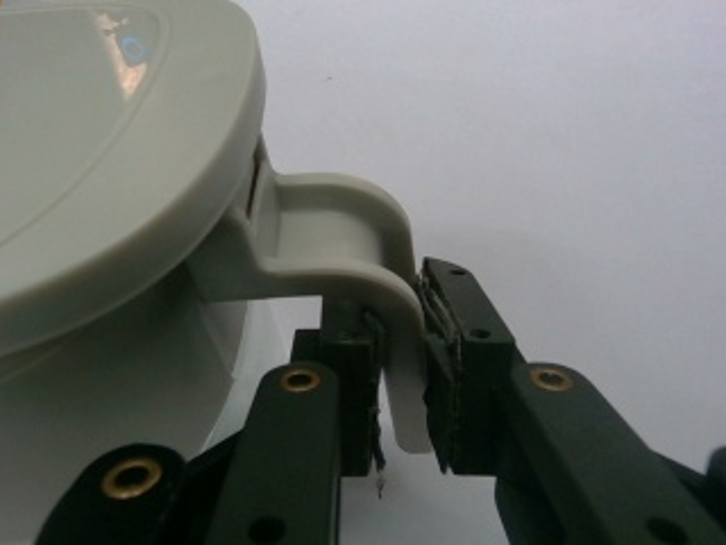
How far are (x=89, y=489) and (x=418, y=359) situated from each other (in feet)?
0.19

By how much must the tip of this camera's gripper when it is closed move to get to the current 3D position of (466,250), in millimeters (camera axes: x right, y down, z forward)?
(34, -15, 80)

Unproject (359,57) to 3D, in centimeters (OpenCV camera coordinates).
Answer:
(-0.2, -13.0, 29.8)

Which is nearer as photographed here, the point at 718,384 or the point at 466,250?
the point at 718,384

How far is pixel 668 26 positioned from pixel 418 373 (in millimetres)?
290

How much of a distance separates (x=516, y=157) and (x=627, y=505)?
0.19m

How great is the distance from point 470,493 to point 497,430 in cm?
7.2

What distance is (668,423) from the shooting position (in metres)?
0.14

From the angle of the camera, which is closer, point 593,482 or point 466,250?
point 593,482

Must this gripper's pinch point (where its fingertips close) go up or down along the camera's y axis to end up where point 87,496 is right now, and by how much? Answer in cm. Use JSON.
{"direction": "down", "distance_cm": 1.8}

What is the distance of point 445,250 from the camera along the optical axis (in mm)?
194

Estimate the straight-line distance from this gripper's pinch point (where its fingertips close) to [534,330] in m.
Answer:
0.08

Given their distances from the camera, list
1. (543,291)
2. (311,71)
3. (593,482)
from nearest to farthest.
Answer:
1. (593,482)
2. (543,291)
3. (311,71)

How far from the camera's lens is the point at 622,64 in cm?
25.9

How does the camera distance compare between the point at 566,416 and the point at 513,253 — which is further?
the point at 513,253

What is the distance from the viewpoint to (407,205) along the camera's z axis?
0.21 meters

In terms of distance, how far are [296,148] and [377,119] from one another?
4.5 cm

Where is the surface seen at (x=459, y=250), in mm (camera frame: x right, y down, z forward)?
(37, -8, 193)

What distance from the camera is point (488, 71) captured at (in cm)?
27.1

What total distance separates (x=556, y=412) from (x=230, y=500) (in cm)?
4.2

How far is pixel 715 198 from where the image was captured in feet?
0.64

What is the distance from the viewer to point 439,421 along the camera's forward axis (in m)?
0.08

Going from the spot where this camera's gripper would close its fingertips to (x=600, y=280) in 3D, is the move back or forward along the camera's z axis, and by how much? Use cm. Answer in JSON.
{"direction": "forward", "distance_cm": 6.4}

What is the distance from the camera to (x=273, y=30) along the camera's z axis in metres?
0.34

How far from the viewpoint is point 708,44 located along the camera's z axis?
261mm

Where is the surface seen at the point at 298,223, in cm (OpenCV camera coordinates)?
(-1.4, -1.1, 10.8)

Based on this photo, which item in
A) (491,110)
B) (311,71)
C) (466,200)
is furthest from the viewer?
(311,71)
